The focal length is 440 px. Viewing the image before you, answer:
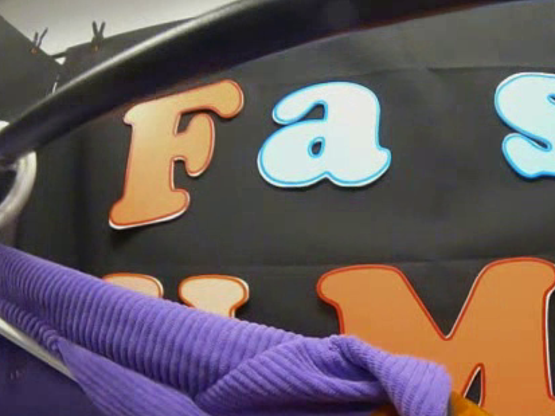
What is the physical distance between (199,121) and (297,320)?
1.718 feet

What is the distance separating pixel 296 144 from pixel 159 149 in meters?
0.318

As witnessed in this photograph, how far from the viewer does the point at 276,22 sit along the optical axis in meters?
0.107

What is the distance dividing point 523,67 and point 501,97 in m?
0.119

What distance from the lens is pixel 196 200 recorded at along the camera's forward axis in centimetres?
83.6

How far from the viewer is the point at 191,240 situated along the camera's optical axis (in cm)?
80.3

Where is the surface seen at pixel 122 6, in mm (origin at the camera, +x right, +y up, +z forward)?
(-695, 886, 1491)

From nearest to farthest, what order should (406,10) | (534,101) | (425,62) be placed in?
(406,10) → (534,101) → (425,62)

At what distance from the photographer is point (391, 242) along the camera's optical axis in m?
0.681

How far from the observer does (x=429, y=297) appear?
625 mm

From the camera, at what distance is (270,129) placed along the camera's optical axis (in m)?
0.858

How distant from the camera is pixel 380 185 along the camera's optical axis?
0.732 m

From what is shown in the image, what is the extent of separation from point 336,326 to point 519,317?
0.950 feet

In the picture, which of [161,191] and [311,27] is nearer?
[311,27]

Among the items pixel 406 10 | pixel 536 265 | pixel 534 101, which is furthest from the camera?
pixel 534 101

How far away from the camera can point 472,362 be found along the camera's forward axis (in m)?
0.563

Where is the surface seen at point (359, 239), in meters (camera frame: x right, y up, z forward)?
(0.134, -0.059, 0.701)

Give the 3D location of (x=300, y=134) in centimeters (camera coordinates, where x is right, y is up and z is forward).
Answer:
(4.0, 16.0, 82.8)

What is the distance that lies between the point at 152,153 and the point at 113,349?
811 mm

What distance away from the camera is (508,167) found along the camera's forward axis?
0.667m

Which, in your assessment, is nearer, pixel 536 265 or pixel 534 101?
pixel 536 265

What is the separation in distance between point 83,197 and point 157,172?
0.214 metres

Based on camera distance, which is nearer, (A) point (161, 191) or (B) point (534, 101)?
(B) point (534, 101)
